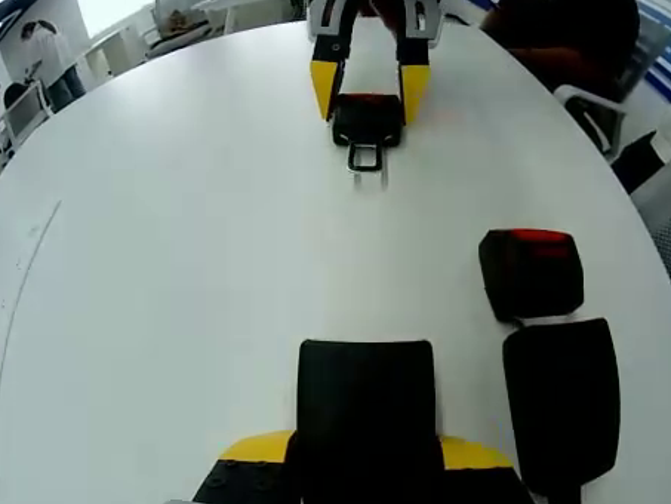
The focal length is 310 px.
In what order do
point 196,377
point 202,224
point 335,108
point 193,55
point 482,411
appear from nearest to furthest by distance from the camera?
point 482,411 < point 196,377 < point 202,224 < point 335,108 < point 193,55

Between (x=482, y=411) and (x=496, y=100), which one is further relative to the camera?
(x=496, y=100)

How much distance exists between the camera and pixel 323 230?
18.5cm

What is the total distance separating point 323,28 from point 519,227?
0.201 metres

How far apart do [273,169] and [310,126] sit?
58 millimetres

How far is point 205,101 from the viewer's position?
307 millimetres

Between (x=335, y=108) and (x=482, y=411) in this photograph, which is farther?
(x=335, y=108)

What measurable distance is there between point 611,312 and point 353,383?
17.0cm

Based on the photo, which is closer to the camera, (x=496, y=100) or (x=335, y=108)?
(x=335, y=108)

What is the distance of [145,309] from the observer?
0.546 feet

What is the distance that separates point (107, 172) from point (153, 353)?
22.7 centimetres

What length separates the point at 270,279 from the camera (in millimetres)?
169

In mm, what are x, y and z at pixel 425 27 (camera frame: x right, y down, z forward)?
(60, -168, 181)

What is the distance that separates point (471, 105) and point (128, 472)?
0.386 metres

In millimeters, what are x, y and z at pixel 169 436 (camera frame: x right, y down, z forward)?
(-88, 90, 124)

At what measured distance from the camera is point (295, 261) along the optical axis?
0.175 metres

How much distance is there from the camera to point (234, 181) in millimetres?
218

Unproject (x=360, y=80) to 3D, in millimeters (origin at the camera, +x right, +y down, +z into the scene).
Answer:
(22, -181, 294)

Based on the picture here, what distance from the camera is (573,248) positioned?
127 mm

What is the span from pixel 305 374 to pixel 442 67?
0.365 m

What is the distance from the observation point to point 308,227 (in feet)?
0.614

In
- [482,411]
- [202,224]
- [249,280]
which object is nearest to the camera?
[482,411]

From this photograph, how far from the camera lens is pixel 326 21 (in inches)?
7.64
